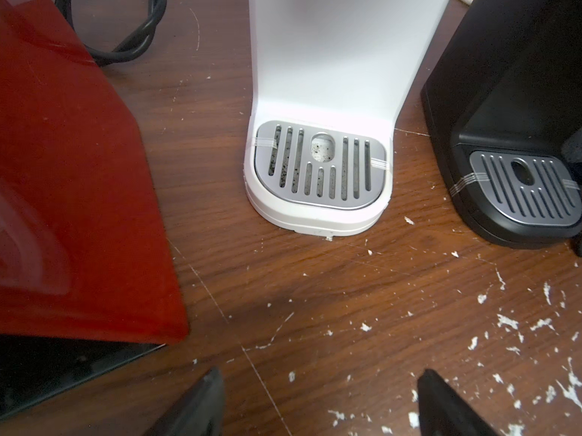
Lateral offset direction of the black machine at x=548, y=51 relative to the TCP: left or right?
My answer: right.
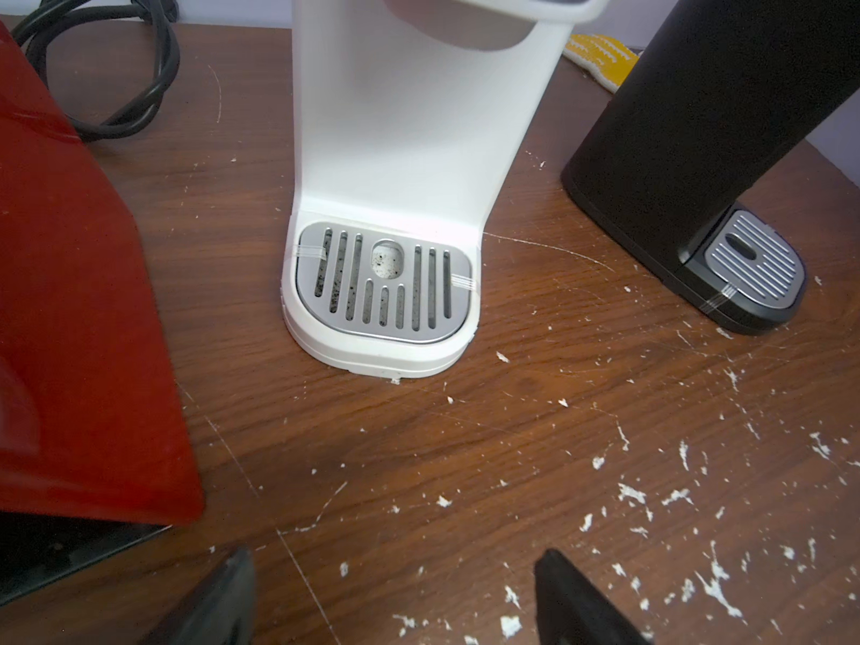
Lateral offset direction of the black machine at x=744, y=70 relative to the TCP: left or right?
My answer: right.
